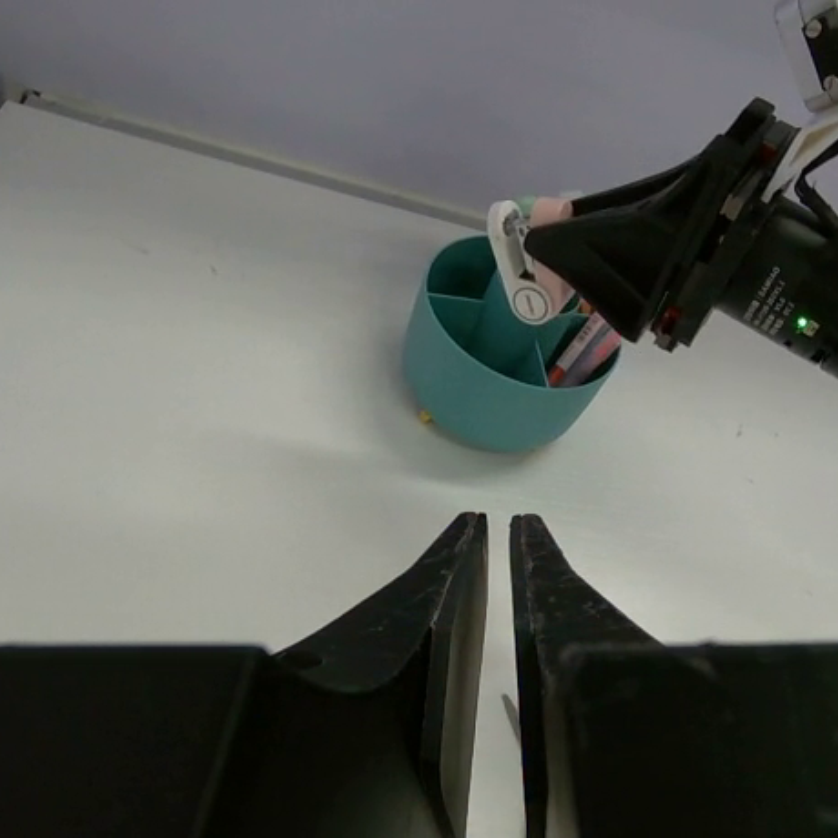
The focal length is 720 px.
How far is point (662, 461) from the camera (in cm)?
59.8
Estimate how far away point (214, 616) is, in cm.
39.6
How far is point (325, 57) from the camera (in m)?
0.59
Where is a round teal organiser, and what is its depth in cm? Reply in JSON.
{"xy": [501, 354], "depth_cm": 50.0}
